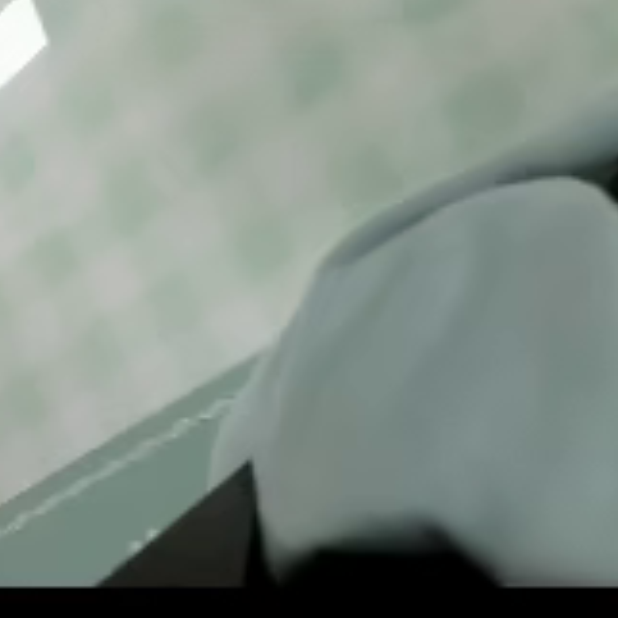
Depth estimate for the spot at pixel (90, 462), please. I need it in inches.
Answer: ~26 inches
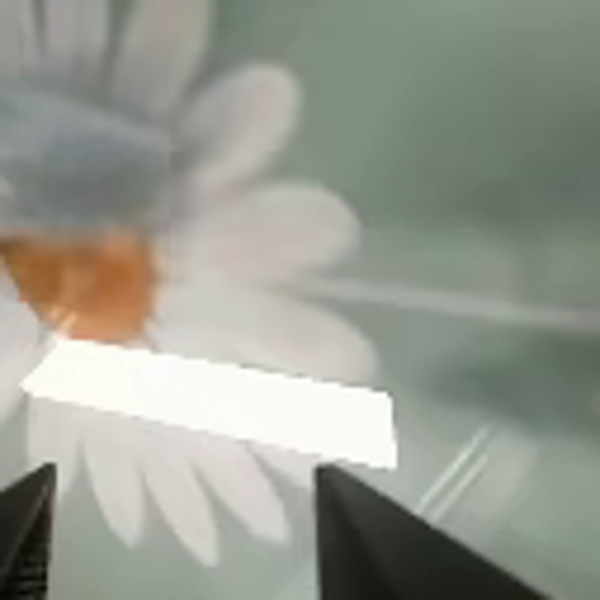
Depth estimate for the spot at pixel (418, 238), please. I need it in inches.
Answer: ~6 inches
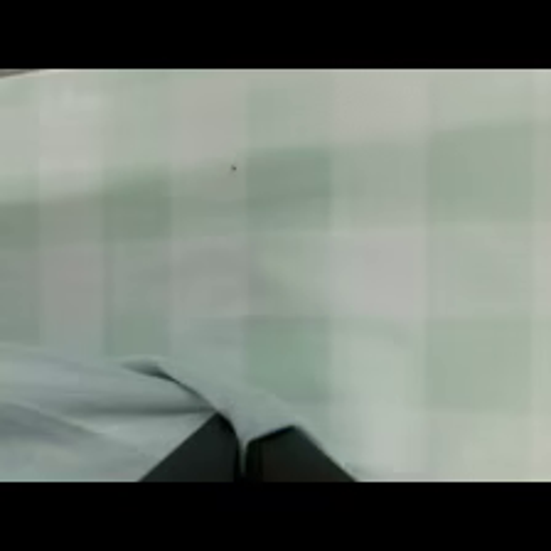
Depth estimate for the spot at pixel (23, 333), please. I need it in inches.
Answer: ~12 inches
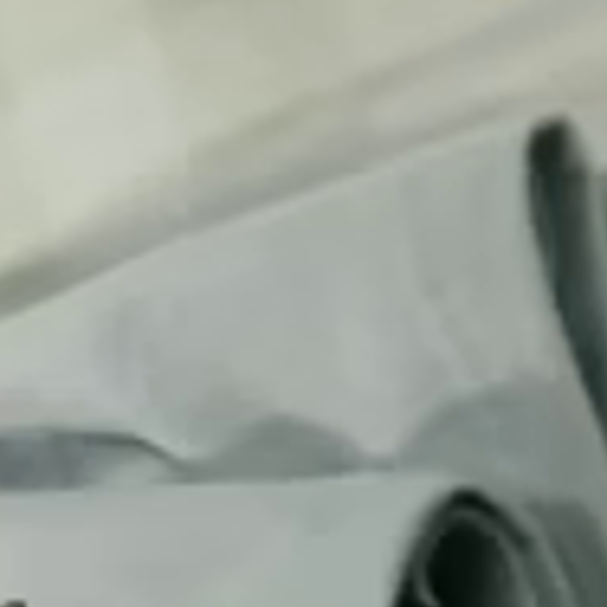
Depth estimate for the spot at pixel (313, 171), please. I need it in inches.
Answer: ~8 inches
